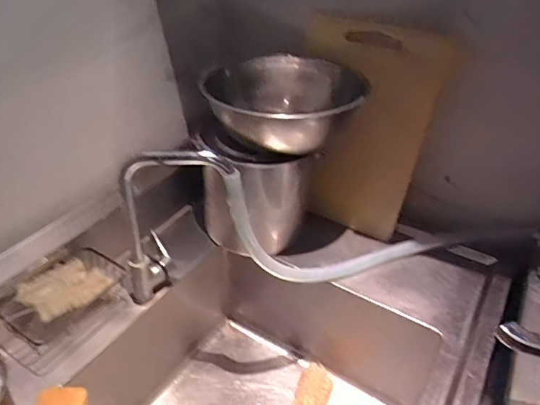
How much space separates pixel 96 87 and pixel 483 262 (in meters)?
0.934

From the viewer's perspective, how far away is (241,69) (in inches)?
39.38

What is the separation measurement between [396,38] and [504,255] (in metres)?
0.548

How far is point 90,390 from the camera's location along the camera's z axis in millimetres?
842

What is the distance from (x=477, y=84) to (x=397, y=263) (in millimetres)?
494

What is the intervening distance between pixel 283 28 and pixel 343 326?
0.767m

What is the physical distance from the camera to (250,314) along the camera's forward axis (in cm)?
121.1

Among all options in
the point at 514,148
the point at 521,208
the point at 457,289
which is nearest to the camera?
the point at 457,289

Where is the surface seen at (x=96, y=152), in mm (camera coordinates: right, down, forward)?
(-364, -105, 939)

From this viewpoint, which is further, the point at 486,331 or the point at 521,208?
the point at 521,208

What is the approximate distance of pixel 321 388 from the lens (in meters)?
1.077

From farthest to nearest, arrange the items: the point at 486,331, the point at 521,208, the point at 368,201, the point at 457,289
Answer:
the point at 521,208 > the point at 368,201 > the point at 457,289 > the point at 486,331

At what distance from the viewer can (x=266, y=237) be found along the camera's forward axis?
107.8 centimetres

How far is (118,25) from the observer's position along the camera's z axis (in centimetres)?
93.3

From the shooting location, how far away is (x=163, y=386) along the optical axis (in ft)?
3.488

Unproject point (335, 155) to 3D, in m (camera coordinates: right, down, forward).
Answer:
(0.151, -0.109, 1.079)

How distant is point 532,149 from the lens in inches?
49.32

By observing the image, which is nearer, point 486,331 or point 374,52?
point 486,331

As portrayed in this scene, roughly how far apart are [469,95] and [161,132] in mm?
793

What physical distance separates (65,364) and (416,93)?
0.998 m

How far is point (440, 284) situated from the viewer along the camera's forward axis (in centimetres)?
103.7

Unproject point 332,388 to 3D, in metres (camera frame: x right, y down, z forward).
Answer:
(0.144, 0.435, 1.085)

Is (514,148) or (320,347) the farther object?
(514,148)
